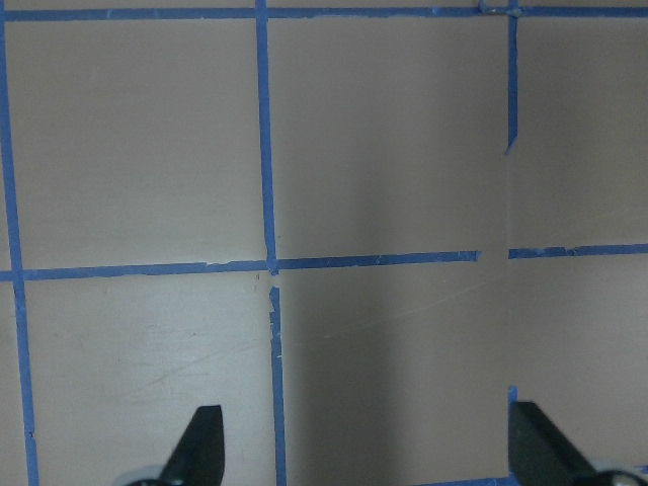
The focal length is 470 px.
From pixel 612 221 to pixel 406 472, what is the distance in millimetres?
331

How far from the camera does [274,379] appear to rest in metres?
0.46

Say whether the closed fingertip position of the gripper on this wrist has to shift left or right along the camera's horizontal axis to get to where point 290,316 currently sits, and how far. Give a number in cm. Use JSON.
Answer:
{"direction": "left", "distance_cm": 4.8}

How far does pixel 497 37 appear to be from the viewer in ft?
1.50

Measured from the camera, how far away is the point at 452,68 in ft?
1.49

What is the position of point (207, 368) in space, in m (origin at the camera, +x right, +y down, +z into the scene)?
(-0.117, 0.120, 0.458)

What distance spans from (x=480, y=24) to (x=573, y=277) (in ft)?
0.88

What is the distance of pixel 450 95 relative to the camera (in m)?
0.46

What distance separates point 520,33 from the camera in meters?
0.46

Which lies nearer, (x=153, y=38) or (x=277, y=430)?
(x=153, y=38)

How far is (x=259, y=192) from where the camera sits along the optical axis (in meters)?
0.45

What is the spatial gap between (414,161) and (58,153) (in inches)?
13.20

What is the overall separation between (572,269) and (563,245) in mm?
27

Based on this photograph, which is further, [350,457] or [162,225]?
[350,457]

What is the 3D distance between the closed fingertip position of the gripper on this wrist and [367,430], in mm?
340

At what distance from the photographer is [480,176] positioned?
0.46 meters

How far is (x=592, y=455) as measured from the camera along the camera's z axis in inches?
19.41

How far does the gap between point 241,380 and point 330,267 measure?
141mm

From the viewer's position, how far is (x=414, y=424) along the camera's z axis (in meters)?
0.48

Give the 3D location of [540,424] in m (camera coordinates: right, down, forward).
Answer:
(0.058, 0.049, 0.127)

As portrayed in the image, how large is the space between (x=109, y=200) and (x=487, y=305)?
1.249 ft

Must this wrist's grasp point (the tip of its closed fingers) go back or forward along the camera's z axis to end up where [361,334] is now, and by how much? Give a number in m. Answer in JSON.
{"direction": "forward", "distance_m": 0.306}

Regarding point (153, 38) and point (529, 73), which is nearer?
point (153, 38)

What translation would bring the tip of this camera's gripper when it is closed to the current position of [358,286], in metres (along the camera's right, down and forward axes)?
(0.019, -0.017, 0.302)

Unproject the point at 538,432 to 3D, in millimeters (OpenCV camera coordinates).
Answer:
(56, 50, 124)
